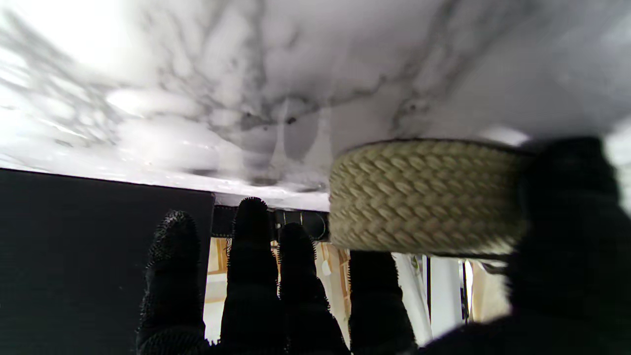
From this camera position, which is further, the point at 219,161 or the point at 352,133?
the point at 219,161

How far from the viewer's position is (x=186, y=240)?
10.2 centimetres

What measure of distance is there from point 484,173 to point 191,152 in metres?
0.095

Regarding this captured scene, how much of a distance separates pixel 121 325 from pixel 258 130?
146 mm

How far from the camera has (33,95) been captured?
0.061 metres

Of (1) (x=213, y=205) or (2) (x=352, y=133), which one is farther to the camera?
(1) (x=213, y=205)

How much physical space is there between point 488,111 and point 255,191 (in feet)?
0.469

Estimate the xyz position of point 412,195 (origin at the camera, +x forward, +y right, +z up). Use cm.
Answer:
(7.2, 2.8, -0.4)

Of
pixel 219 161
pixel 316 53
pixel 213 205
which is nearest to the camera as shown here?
pixel 316 53

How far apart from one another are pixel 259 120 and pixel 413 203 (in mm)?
47

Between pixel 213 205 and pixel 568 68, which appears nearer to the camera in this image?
pixel 568 68

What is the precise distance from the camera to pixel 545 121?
0.218ft

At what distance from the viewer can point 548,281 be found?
52 millimetres

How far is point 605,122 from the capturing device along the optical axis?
0.065 m

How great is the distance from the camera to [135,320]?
0.150 meters

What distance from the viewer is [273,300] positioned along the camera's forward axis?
0.302 ft

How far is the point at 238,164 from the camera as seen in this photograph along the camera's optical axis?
115mm

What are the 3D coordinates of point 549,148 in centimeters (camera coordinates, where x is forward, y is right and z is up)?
(7.2, 6.6, 0.9)

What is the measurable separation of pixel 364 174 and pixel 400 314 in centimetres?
6.4

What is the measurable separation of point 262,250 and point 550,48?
96 millimetres

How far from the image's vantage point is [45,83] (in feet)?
0.184

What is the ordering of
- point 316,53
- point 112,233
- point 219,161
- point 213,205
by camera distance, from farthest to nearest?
point 213,205
point 112,233
point 219,161
point 316,53

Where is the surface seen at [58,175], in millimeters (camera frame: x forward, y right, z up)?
(143, -135, 3)
